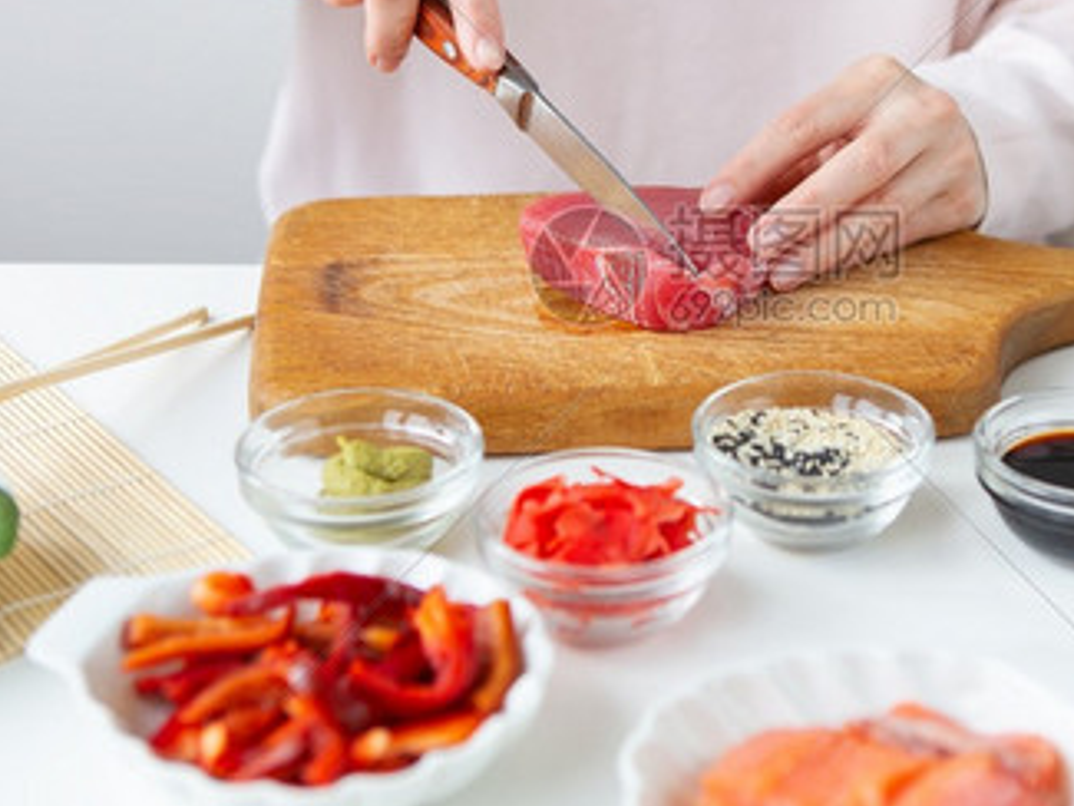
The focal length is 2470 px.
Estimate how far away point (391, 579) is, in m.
0.798
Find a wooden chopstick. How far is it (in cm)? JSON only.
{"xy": [61, 371], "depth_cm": 96.3}
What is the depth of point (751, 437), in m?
0.913
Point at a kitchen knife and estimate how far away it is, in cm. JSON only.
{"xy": [543, 120], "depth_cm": 102.9}
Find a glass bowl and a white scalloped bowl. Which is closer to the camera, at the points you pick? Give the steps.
Glass bowl: at (609, 583), depth ~ 80.5 cm
White scalloped bowl: at (279, 801), depth ~ 71.0 cm
Comparison: 71.0 < 80.5
Answer: white scalloped bowl
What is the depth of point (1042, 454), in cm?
90.1
